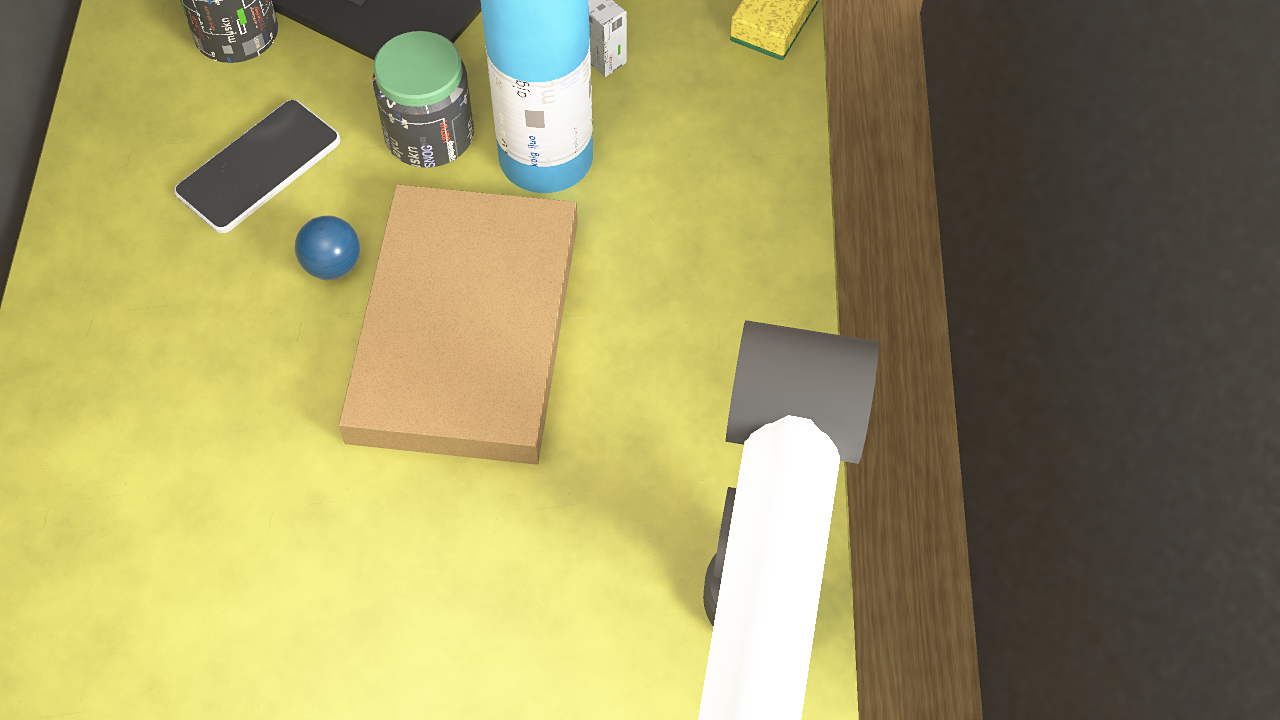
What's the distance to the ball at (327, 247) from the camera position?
1.4 metres

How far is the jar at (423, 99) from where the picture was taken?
1.4 metres

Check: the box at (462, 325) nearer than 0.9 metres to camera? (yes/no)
No

